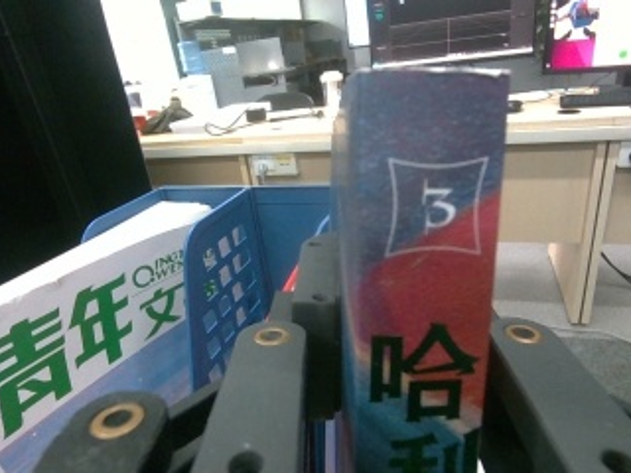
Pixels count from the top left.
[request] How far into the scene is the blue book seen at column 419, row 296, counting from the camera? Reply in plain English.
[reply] Looks like 6cm.
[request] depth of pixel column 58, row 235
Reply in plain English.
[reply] 147cm from the camera.
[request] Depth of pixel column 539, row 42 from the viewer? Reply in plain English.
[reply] It's roughly 152cm from the lens.
